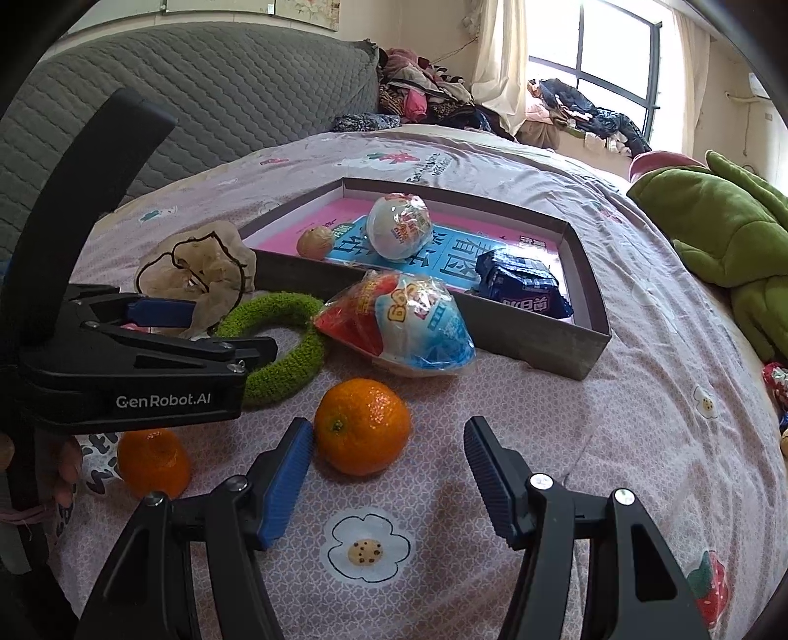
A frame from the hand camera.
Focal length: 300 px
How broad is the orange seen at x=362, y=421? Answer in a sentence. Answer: A grasp on the orange seen at x=362, y=421 requires a jaw opening of about 38 mm.
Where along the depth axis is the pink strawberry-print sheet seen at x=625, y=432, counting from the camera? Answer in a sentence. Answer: In this image, the depth of the pink strawberry-print sheet seen at x=625, y=432 is roughly 133 mm.
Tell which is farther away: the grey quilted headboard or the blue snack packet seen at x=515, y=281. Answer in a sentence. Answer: Given the grey quilted headboard and the blue snack packet seen at x=515, y=281, the farther one from the lens is the grey quilted headboard.
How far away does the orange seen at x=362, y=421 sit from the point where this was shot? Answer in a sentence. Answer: The orange seen at x=362, y=421 has a depth from the camera of 110 mm.
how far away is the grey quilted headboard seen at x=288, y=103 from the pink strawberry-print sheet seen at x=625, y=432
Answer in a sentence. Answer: The pink strawberry-print sheet seen at x=625, y=432 and the grey quilted headboard seen at x=288, y=103 are 1294 mm apart.
